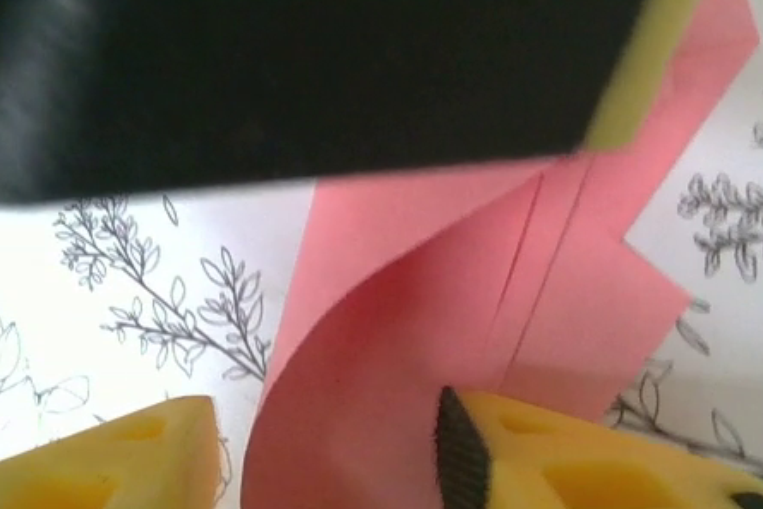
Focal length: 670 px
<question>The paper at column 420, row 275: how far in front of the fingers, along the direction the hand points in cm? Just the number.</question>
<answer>1.6</answer>
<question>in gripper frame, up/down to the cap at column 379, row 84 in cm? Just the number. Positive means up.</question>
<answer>Not in frame</answer>
